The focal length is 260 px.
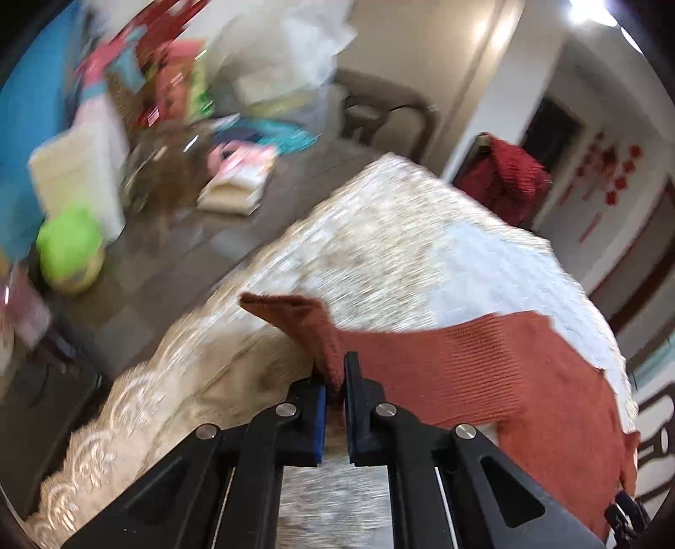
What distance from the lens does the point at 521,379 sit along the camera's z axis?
160 mm

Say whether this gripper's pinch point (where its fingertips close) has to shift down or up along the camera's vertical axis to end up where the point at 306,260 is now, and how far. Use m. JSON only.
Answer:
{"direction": "up", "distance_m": 0.060}

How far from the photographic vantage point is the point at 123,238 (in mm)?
181

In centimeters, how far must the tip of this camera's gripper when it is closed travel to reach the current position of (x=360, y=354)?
3.4

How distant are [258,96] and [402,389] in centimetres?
59.7

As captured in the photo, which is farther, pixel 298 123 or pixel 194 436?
pixel 298 123

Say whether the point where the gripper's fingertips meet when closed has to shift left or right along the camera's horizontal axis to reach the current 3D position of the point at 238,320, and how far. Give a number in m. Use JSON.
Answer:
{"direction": "left", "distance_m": 0.062}

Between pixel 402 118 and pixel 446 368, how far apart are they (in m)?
0.699

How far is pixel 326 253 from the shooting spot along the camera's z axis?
0.233 meters

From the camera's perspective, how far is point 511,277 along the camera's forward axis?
313 mm

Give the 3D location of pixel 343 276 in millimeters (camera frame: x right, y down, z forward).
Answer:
(8, -12, 217)

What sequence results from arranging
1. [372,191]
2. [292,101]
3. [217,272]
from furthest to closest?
[292,101] → [372,191] → [217,272]

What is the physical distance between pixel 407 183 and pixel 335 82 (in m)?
0.417

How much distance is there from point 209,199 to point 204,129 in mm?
90

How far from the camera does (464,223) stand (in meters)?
0.374

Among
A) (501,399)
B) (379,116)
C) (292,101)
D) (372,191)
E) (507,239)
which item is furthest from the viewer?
(379,116)

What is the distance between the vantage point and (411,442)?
0.191 feet

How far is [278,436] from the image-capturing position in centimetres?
6.4

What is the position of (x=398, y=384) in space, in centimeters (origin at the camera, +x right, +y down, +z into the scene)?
(3.9, 5.7, 14.8)

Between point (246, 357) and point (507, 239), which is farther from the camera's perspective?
point (507, 239)

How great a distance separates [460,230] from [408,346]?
0.858ft

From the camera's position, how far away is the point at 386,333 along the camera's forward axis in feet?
0.575

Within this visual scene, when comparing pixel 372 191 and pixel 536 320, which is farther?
pixel 372 191

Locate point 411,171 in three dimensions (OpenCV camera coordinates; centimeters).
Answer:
(16.4, -25.1, 49.0)

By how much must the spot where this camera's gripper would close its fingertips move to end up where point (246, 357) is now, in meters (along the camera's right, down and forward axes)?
(-0.052, 0.005, 0.017)

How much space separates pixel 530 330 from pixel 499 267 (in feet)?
0.387

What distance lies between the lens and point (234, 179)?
23.5cm
